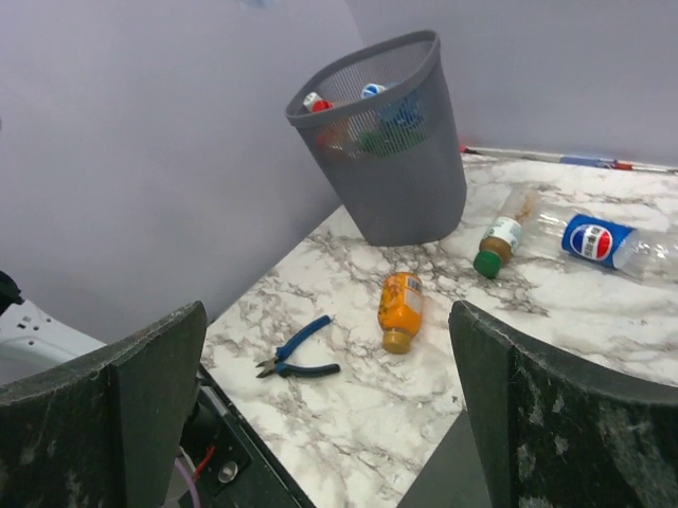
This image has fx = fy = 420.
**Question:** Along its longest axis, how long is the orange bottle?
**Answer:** About 12.2cm, I think.

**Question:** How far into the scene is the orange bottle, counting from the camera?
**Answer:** Close to 60.3cm.

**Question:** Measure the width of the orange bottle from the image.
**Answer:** The orange bottle: about 6.3cm.

